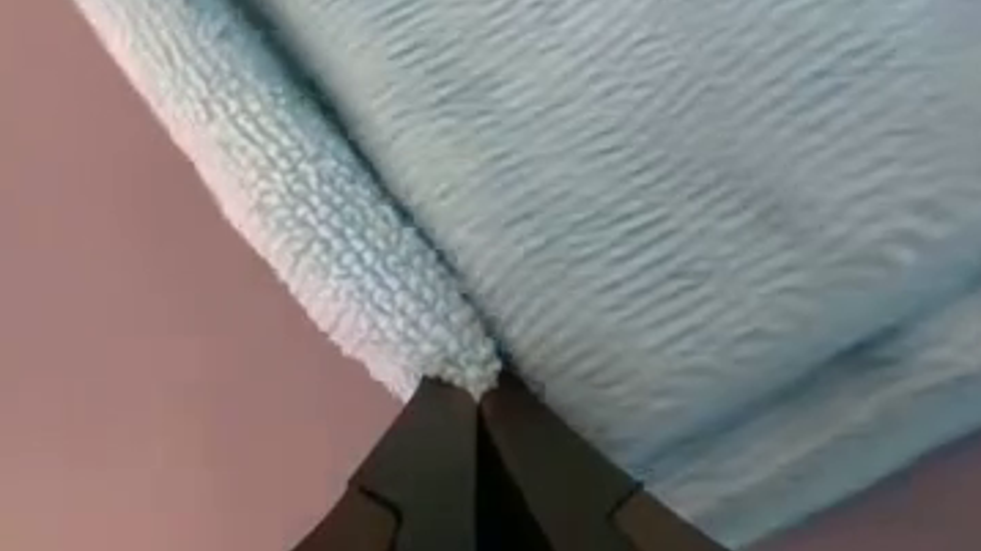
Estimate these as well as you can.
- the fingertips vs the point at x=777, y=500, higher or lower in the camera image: higher
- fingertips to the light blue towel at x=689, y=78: 0.05 m
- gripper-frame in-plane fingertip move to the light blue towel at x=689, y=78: right: 0.03 m and up: 0.04 m
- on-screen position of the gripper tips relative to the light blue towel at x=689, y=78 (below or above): below
